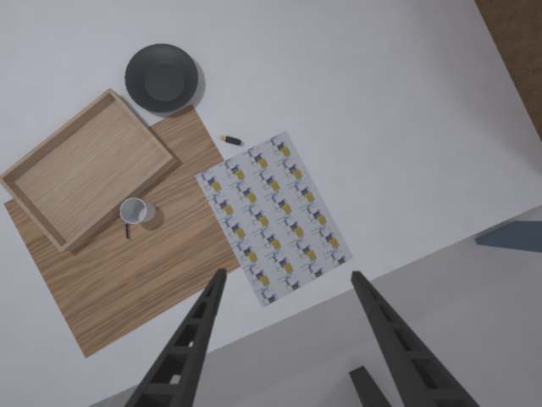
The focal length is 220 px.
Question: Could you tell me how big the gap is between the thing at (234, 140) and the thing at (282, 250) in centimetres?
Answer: 1.4

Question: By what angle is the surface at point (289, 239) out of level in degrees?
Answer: 0

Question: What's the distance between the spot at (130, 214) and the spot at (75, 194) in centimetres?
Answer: 11.6

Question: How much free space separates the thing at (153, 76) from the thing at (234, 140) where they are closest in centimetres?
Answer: 8.9

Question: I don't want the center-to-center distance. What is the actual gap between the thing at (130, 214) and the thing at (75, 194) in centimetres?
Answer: 1.2

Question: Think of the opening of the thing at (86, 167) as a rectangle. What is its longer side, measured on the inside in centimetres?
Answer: 25.1

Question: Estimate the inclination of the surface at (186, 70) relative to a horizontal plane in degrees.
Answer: 27

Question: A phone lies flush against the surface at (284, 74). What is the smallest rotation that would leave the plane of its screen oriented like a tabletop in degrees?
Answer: 0

